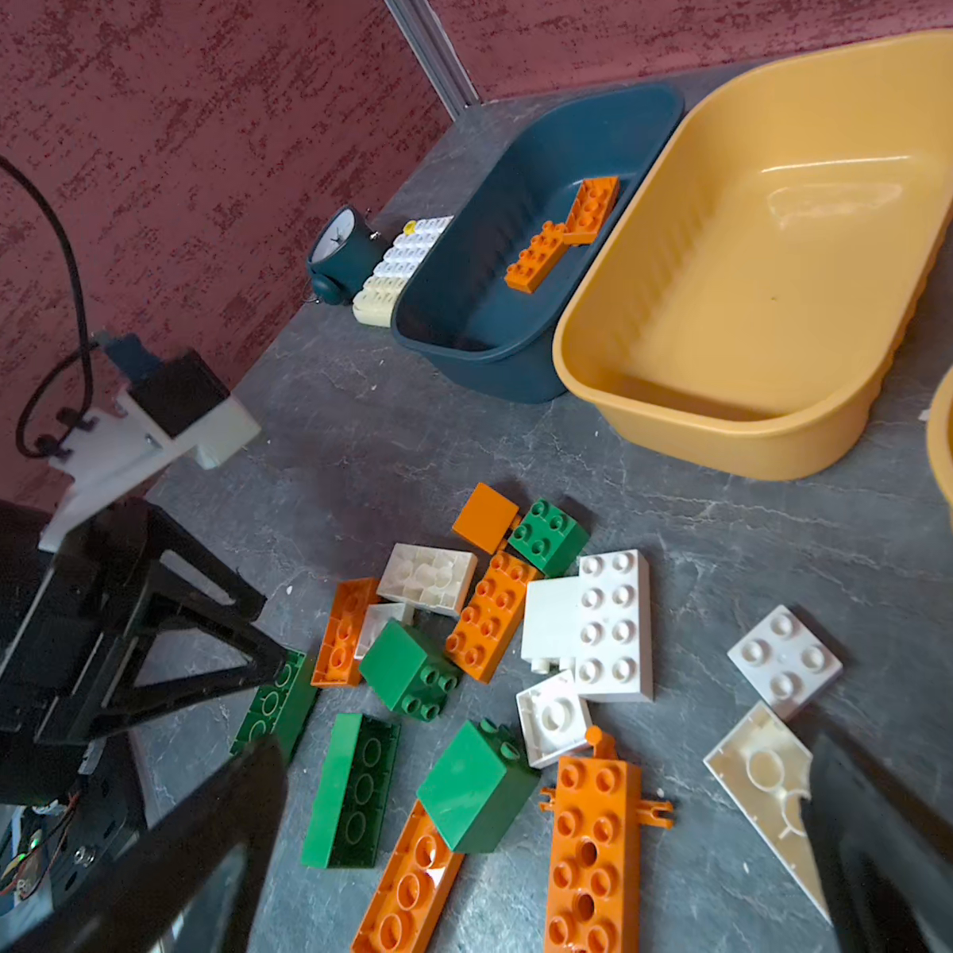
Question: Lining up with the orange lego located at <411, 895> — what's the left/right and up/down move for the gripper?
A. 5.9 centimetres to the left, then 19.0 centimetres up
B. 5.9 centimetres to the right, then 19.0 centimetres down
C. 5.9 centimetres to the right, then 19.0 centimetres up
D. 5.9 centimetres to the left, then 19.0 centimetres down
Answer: D. 5.9 centimetres to the left, then 19.0 centimetres down

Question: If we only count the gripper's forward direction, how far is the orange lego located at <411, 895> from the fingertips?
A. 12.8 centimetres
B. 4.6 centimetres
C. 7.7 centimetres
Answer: C. 7.7 centimetres

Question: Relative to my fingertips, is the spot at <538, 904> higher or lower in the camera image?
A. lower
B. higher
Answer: A. lower

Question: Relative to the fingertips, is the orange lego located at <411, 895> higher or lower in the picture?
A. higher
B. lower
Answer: B. lower

